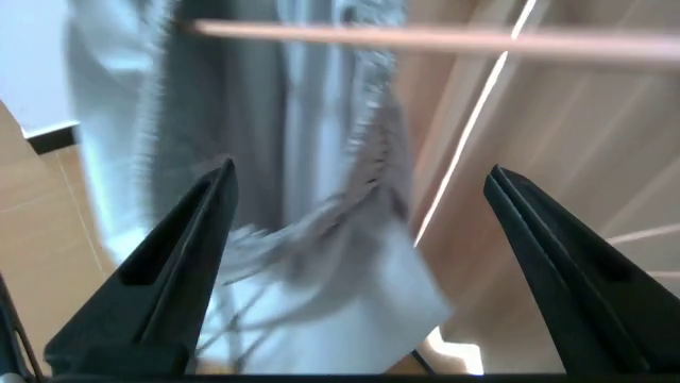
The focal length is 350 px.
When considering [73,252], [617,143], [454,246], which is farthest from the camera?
[73,252]

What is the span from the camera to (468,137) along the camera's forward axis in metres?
0.710

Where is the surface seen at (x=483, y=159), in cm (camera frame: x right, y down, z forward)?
(30.4, -6.8, 71.0)

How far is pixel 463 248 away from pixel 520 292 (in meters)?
0.161

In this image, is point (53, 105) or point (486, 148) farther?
point (53, 105)

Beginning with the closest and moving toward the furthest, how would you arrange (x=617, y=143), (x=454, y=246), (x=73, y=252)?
(x=617, y=143) → (x=454, y=246) → (x=73, y=252)

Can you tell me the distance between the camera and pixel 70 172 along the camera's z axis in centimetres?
157.7

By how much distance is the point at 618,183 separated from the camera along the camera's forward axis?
544mm

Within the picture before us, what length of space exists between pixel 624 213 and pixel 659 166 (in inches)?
3.80

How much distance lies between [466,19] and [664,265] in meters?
0.511

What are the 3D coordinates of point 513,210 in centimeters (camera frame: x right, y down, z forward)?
(8.2, 0.8, 16.0)

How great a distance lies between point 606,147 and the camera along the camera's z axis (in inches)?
20.98

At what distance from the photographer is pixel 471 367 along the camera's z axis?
3.499 ft

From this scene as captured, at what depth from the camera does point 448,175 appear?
2.609ft

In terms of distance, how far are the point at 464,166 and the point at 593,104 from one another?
10.62 inches

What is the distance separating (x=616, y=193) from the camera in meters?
0.553

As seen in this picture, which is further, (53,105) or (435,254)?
(53,105)

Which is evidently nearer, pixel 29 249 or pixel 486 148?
pixel 486 148

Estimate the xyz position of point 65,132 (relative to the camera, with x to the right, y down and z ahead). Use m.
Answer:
(-1.311, -0.288, 1.665)

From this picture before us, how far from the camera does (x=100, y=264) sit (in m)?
1.298

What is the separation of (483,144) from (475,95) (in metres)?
0.103

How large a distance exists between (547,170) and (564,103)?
0.427ft

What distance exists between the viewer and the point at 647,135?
0.486m
